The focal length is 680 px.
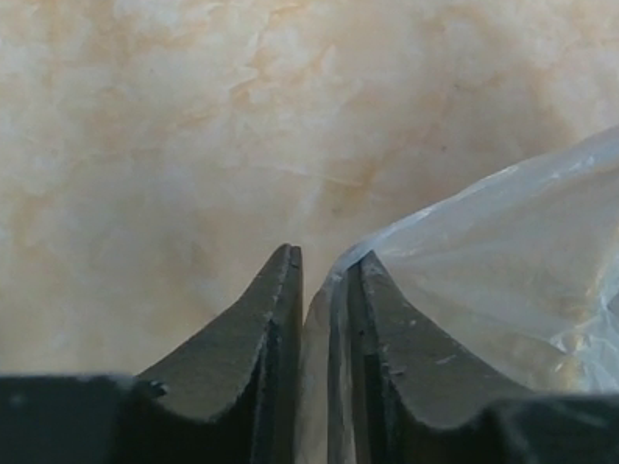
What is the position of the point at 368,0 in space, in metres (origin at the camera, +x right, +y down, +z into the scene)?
(0.041, -0.161, 0.456)

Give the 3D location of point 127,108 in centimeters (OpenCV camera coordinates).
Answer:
(-11.3, -7.7, 41.3)

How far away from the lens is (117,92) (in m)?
0.413

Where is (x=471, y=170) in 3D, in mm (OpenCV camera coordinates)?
(110, -42, 454)

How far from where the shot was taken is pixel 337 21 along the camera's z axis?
0.449 m

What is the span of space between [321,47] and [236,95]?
0.224ft

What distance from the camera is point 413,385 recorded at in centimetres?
7.7

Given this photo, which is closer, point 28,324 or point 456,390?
point 456,390

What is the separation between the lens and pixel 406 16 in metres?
0.460

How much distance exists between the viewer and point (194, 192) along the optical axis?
0.415 m

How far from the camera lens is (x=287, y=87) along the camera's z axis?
43.6cm

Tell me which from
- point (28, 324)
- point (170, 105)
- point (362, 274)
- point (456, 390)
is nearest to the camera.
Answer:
point (456, 390)

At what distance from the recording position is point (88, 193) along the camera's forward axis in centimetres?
40.2

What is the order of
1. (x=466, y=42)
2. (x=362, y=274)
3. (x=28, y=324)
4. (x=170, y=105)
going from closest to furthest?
(x=362, y=274) < (x=28, y=324) < (x=170, y=105) < (x=466, y=42)

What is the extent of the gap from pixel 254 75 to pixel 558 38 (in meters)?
0.230

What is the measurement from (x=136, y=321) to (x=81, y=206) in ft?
0.247

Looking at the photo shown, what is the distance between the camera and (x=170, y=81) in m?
0.421

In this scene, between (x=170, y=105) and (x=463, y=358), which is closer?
(x=463, y=358)

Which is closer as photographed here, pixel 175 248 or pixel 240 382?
pixel 240 382

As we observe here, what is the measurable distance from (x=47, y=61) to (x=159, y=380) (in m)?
0.377

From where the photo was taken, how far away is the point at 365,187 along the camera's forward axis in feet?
1.435

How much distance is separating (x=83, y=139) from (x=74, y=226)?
0.053m

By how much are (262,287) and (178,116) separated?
0.320 meters
